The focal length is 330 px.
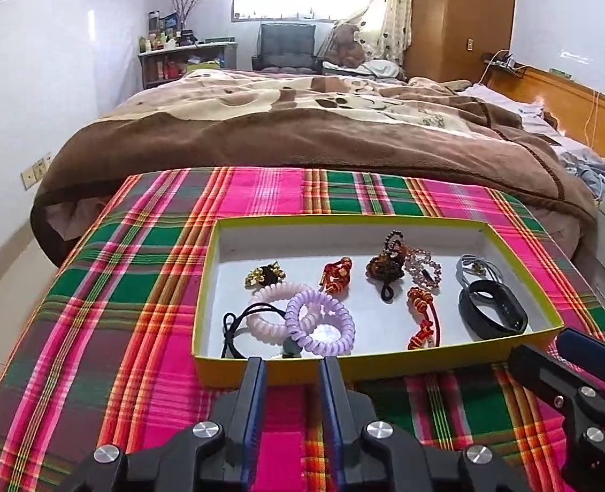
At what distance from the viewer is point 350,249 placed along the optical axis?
30.9 centimetres

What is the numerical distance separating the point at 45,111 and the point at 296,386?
6.034 feet

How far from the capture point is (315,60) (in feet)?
7.933

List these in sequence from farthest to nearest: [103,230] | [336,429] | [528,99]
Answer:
[528,99], [103,230], [336,429]

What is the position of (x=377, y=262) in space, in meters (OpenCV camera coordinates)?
(0.063, 0.013, 0.272)

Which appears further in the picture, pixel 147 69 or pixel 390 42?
pixel 390 42

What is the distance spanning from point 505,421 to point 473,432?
3.0cm

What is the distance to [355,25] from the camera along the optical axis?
7.707 feet

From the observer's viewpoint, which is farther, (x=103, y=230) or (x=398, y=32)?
(x=398, y=32)

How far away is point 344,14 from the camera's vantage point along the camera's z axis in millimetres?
2386

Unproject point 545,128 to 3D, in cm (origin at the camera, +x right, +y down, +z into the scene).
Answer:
(118.2, -61.3, 120.9)

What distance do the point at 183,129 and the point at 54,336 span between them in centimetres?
68.0

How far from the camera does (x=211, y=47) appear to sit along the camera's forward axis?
7.378ft

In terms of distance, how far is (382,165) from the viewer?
0.740 m

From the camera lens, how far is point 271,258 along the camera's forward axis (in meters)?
0.296

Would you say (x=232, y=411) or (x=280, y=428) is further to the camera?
(x=280, y=428)

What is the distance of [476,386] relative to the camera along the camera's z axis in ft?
0.641

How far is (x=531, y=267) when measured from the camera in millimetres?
313

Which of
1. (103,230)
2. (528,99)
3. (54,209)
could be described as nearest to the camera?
(103,230)

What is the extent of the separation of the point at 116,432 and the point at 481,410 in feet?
0.786

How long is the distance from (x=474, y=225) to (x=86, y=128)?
3.085 ft

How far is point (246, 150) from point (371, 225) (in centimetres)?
51.1

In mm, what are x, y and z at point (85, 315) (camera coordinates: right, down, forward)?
(-181, 53, 227)
